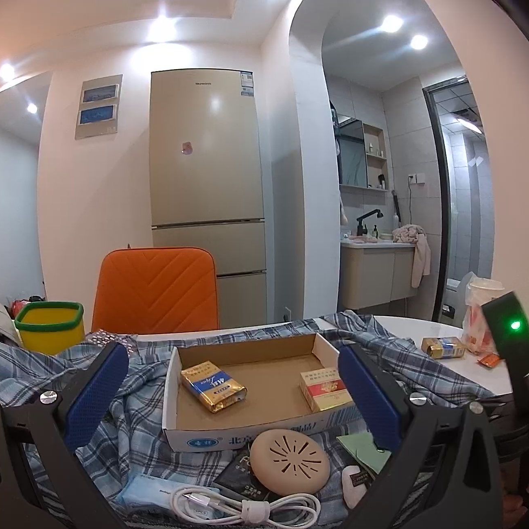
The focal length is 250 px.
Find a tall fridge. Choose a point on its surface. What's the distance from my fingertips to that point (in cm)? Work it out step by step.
Where the fingertips would meet: pixel (230, 336), depth ≈ 13.1 cm
Tall fridge: pixel (204, 142), depth ≈ 105.0 cm
Ahead = object depth - fingertip depth = 105.0 - 13.1 = 91.9 cm
Right of the fingertips ≈ -12.5 cm
Down from the fingertips ≈ -63.8 cm
Distance = √(ahead² + right² + down²) = √(91.9² + (-12.5)² + (-63.8)²) = 112.6 cm
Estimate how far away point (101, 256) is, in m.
1.521
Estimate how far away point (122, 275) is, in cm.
63.0
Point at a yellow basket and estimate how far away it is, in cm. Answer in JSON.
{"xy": [50, 327], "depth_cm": 34.1}
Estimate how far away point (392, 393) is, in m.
0.064
